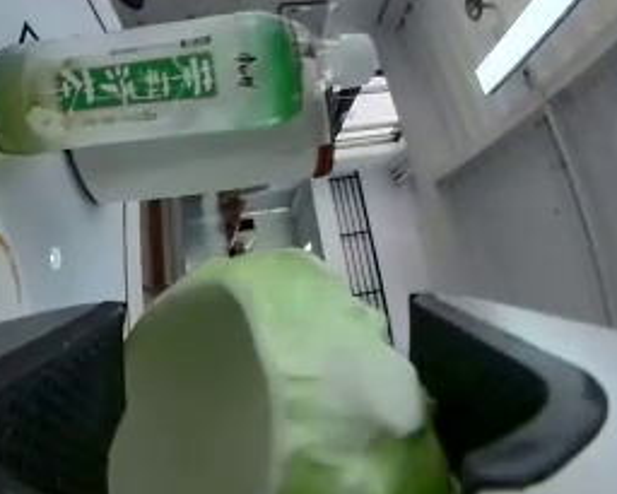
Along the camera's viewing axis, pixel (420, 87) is 348.1 cm out.
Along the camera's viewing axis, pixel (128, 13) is 224.0 cm out.
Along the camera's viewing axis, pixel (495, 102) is 252.9 cm out.
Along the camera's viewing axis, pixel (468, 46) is 259.8 cm out.
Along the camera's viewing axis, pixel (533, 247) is 258.4 cm out.
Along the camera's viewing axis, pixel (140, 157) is 27.4 cm out.
